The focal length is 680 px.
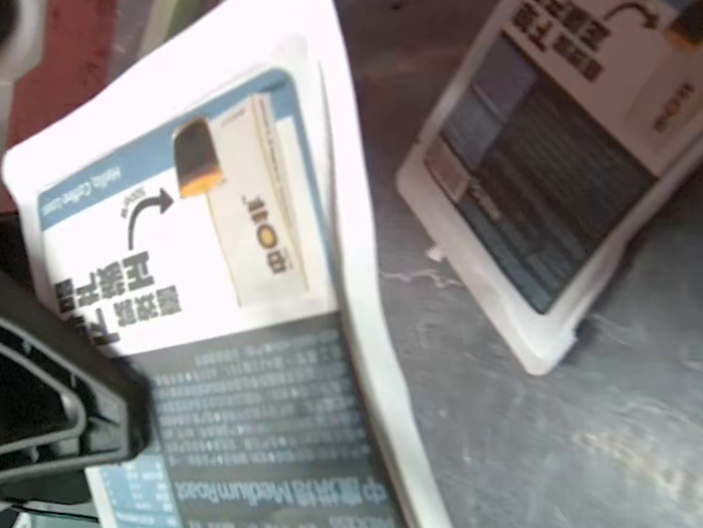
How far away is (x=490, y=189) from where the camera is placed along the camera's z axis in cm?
25.6

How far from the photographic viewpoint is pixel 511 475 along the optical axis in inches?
10.22

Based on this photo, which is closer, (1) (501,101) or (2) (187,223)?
(2) (187,223)

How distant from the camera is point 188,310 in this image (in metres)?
0.130

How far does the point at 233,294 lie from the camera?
12.4 centimetres

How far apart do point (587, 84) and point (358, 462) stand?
0.497ft

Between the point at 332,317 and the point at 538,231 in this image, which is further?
the point at 538,231

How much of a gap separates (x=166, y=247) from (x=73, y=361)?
0.035 meters

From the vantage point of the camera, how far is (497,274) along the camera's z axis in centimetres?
25.5

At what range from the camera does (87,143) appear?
140 millimetres

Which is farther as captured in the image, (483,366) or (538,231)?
(483,366)

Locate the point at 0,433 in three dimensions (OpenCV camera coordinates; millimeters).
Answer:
(-90, 41, 158)

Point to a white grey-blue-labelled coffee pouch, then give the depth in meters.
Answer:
(242, 364), 0.125 meters

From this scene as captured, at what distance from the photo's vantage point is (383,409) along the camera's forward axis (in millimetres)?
117

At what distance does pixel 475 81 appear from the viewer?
0.264 m

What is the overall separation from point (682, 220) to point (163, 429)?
0.159 metres

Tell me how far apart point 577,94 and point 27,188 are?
0.167 metres

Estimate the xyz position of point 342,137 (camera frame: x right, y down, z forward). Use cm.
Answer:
(-0.2, -1.9, 11.2)
